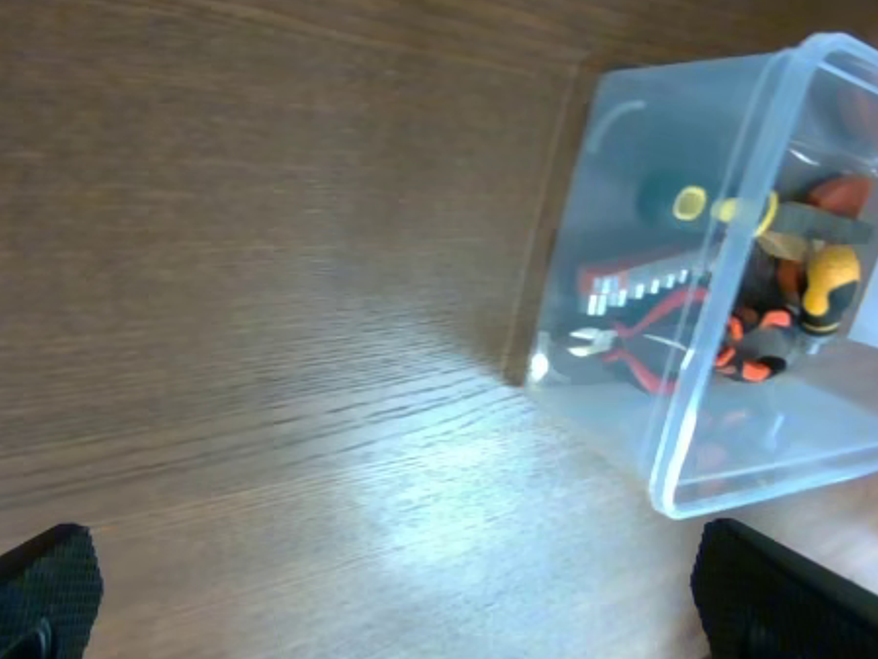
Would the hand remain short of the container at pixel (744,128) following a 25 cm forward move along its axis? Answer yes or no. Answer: No
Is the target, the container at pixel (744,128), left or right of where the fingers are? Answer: Right
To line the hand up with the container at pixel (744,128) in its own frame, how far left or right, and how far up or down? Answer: Right: 12.6 cm, up: 3.8 cm
